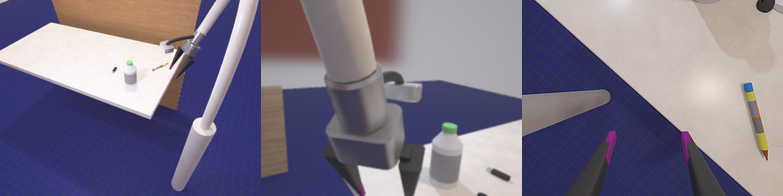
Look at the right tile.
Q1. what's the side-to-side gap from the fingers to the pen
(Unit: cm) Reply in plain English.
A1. Probably 15.2 cm to the right.

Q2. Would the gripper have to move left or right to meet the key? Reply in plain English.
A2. Should be right.

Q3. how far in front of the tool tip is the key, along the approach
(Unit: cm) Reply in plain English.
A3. About 13.8 cm along the axis.

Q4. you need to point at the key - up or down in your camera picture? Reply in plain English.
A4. Shift up.

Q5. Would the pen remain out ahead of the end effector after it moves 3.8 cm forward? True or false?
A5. True

